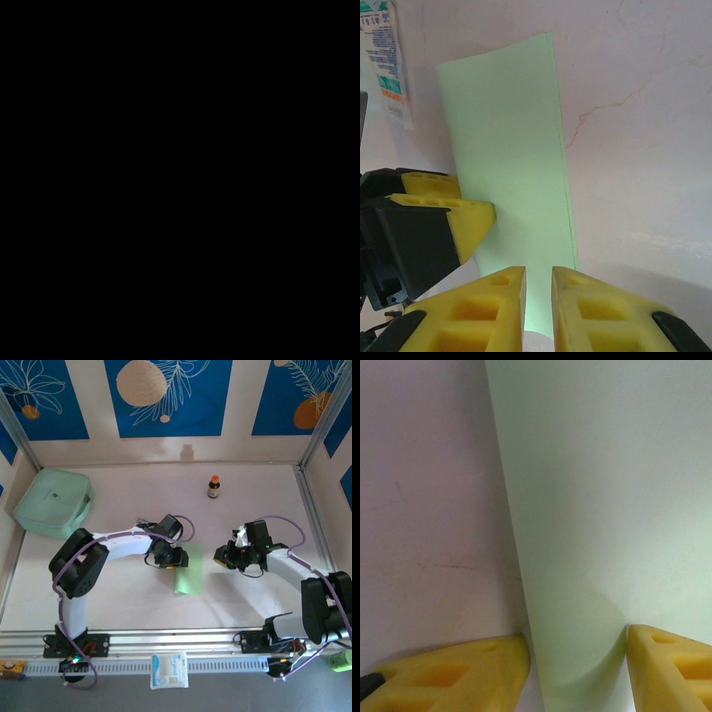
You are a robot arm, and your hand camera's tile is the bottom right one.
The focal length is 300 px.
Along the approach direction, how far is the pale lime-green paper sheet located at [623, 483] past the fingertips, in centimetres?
1.1 cm
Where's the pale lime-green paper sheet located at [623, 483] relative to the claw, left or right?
right
